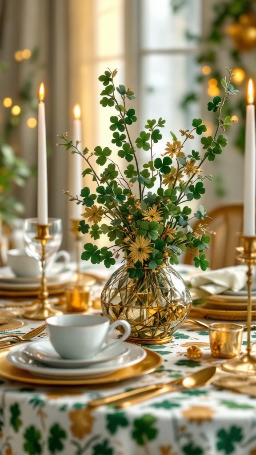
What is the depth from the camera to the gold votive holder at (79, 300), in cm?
222.9
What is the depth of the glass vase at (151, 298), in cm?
193.5
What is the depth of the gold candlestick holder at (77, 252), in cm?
250.8
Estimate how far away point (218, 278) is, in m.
2.239
